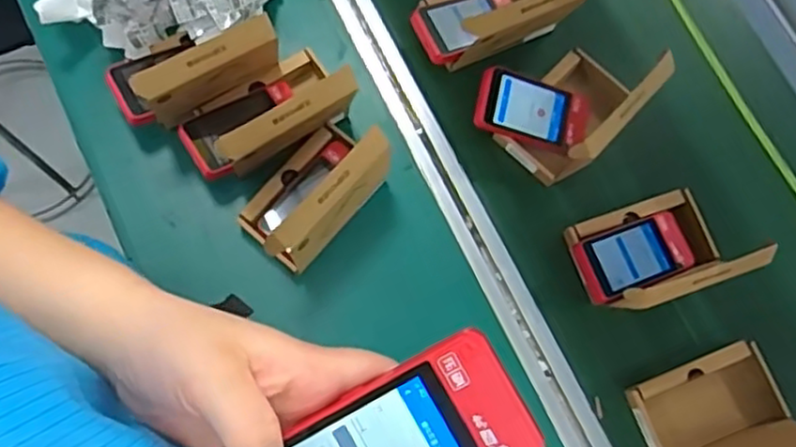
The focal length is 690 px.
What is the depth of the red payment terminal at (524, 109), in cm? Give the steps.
Edge pixels: (477, 94), (585, 129)
True span ≈ 11.7 cm
Span in the image = sqrt((585 - 477)^2 + (129 - 94)^2) = 114 px
Depth = focal length * true span / span in the image = 690 * 11.7 / 114 = 70.8 cm
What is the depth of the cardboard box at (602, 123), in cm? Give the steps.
Edge pixels: (669, 49), (544, 185)
True span ≈ 18.3 cm
Span in the image = sqrt((669 - 544)^2 + (185 - 49)^2) = 185 px
Depth = focal length * true span / span in the image = 690 * 18.3 / 185 = 68.3 cm
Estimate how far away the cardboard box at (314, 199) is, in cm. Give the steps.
Edge pixels: (379, 127), (264, 251)
True span ≈ 15.6 cm
Span in the image = sqrt((379 - 264)^2 + (251 - 127)^2) = 169 px
Depth = focal length * true span / span in the image = 690 * 15.6 / 169 = 63.7 cm
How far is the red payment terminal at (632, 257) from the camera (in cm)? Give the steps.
Edge pixels: (580, 276), (682, 232)
True span ≈ 11.2 cm
Span in the image = sqrt((682 - 580)^2 + (276 - 232)^2) = 111 px
Depth = focal length * true span / span in the image = 690 * 11.2 / 111 = 69.6 cm
